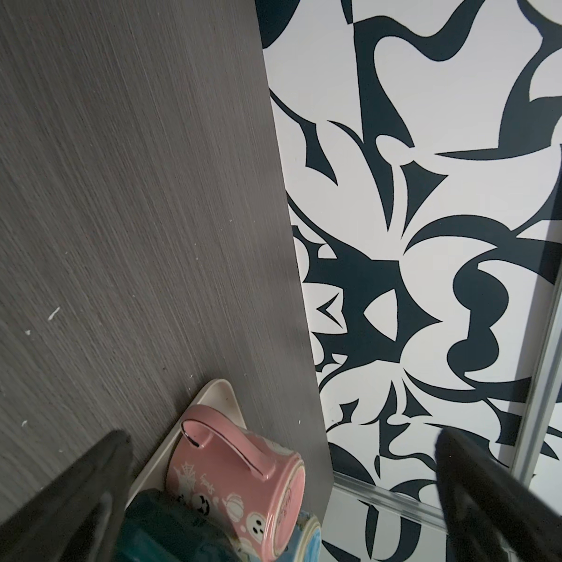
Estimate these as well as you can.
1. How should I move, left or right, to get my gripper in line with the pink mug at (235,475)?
Left.
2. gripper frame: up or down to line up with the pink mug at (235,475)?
Down.
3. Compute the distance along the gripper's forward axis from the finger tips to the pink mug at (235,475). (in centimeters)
Roughly 11.9 cm.
